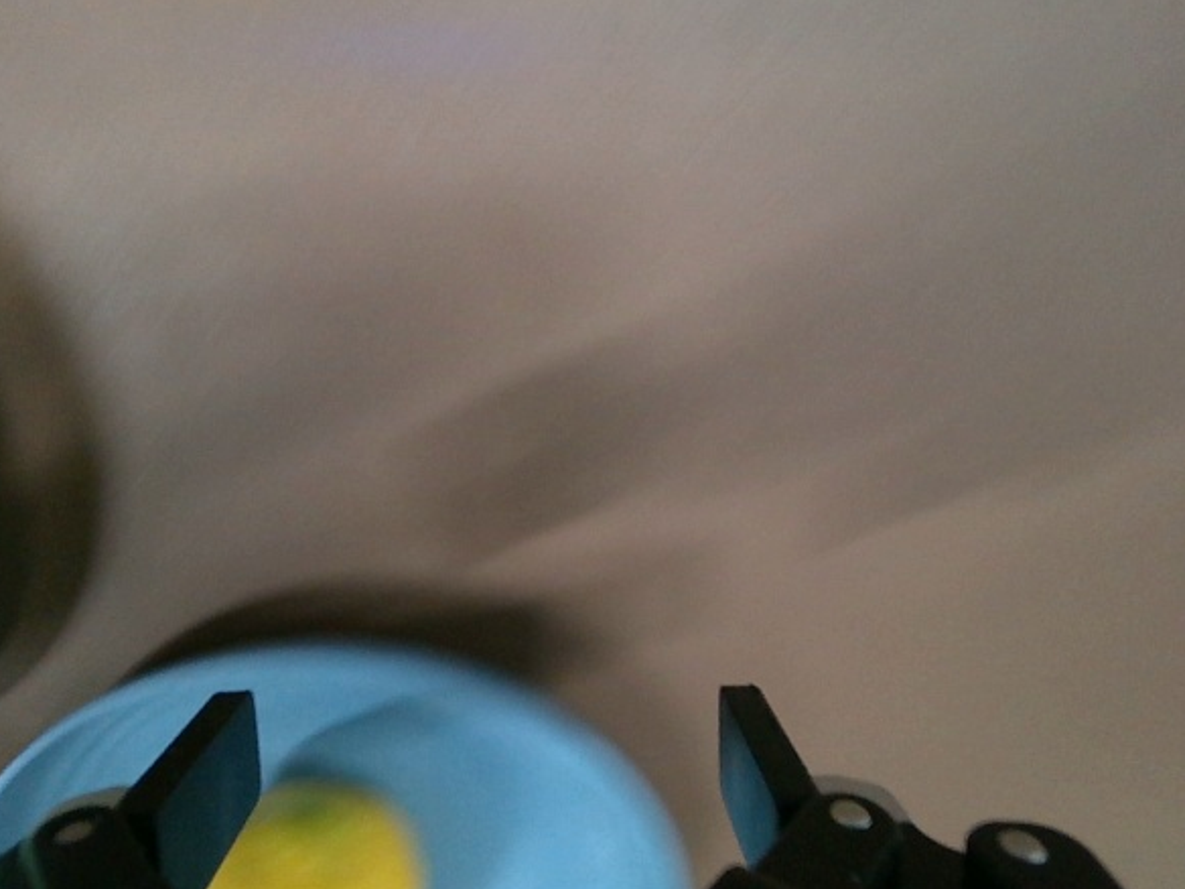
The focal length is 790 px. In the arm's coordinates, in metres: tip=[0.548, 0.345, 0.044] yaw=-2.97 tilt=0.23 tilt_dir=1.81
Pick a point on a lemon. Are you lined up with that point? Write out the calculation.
Lemon: pixel (315, 837)
Spot straight below the gripper: (497, 568)
Gap right in the picture ≈ -0.050 m
Gap up in the picture ≈ -0.067 m
Picture right, in the arm's axes = (cos(yaw), sin(yaw)) = (cos(-2.97), sin(-2.97)) = (-0.985, -0.171)
Picture up, in the arm's axes = (-sin(yaw), cos(yaw)) = (0.171, -0.985)
Move = gap right × picture right + gap up × picture up = -0.050 × (-0.985, -0.171) + (-0.067) × (0.171, -0.985) = (0.038, 0.075) m
Target = tip + move = (0.548, 0.345) + (0.038, 0.075) = (0.586, 0.420) m
Length of the move = √(0.038² + 0.075²) = 0.084 m
Lined up (within 0.02 m)? 0.084 ≥ 0.02, so no
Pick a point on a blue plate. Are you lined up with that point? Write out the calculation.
Blue plate: pixel (522, 804)
Spot straight below the gripper: (497, 568)
Gap right in the picture ≈ 0.006 m
Gap up in the picture ≈ -0.072 m
Picture right, in the arm's axes = (cos(yaw), sin(yaw)) = (cos(-2.97), sin(-2.97)) = (-0.985, -0.171)
Picture up, in the arm's axes = (-sin(yaw), cos(yaw)) = (0.171, -0.985)
Move = gap right × picture right + gap up × picture up = 0.006 × (-0.985, -0.171) + (-0.072) × (0.171, -0.985) = (-0.018, 0.070) m
Target = tip + move = (0.548, 0.345) + (-0.018, 0.070) = (0.530, 0.415) m
Length of the move = √((-0.018)² + 0.070²) = 0.072 m
Lined up (within 0.02 m)? 0.072 ≥ 0.02, so no
